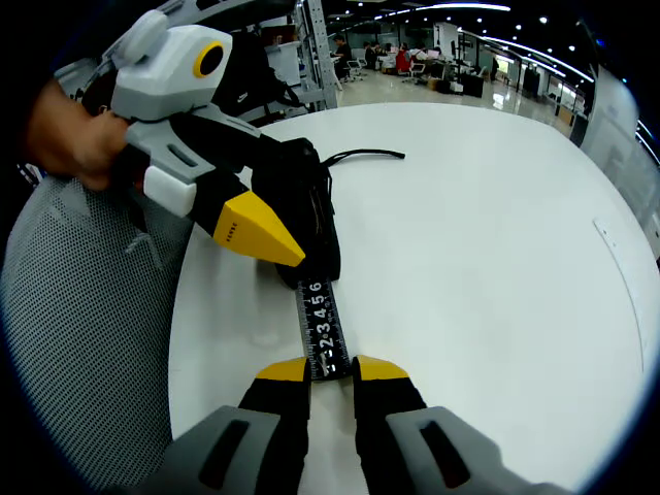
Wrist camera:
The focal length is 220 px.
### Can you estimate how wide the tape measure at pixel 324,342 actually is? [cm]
roughly 2.3 cm

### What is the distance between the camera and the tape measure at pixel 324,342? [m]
roughly 0.120 m

